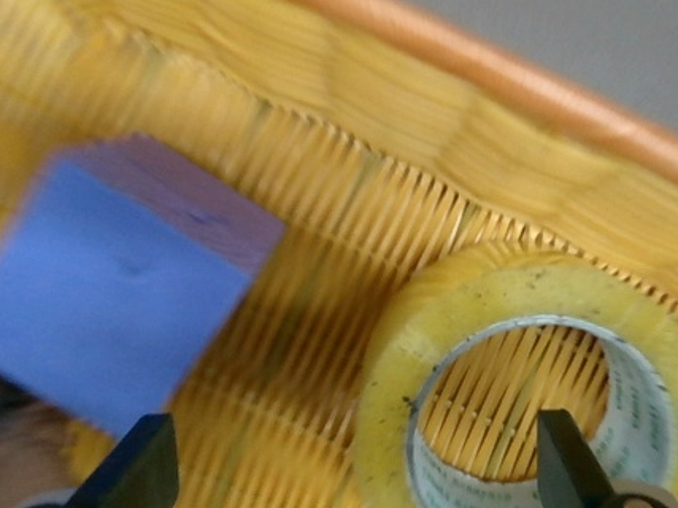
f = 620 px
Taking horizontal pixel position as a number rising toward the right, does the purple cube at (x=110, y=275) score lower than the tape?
yes
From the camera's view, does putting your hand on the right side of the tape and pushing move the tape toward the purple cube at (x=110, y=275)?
yes
